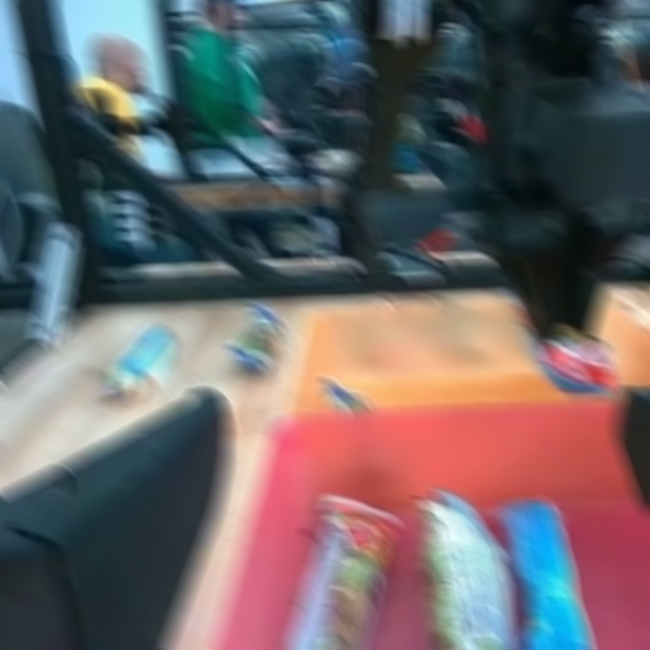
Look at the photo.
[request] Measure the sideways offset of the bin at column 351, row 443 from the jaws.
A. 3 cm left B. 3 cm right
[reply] A. 3 cm left
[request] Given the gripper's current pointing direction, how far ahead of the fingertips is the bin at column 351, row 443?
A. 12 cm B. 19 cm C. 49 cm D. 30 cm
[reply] B. 19 cm
